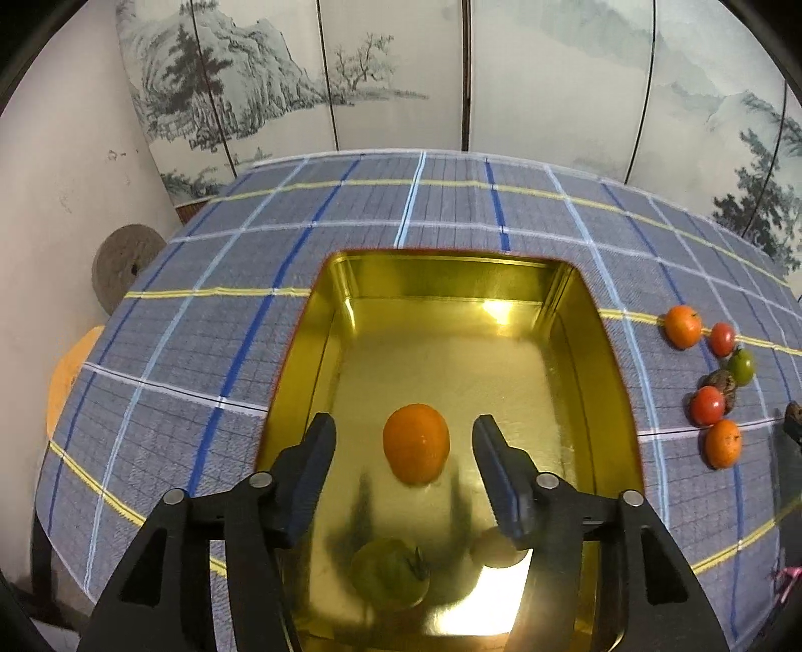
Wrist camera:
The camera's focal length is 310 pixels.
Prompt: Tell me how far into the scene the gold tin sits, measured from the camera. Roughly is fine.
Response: 0.13 m

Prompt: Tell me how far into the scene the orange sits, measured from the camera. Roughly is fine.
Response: 0.14 m

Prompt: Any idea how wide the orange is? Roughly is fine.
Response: 0.03 m

